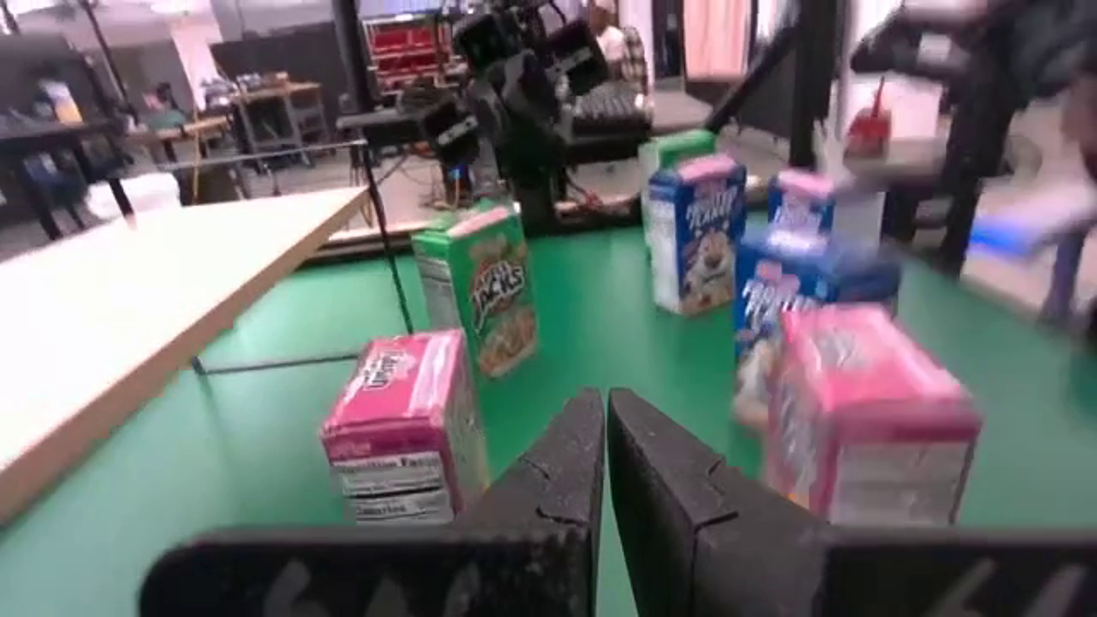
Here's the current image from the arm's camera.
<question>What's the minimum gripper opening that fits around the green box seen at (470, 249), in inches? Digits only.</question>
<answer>3.2</answer>
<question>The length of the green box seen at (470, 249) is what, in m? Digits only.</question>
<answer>0.128</answer>
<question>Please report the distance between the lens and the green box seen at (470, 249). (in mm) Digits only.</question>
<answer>388</answer>
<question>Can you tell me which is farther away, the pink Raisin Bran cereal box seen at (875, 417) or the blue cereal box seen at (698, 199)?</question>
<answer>blue cereal box</answer>
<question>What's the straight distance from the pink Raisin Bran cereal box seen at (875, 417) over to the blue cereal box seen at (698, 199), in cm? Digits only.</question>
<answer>32.1</answer>
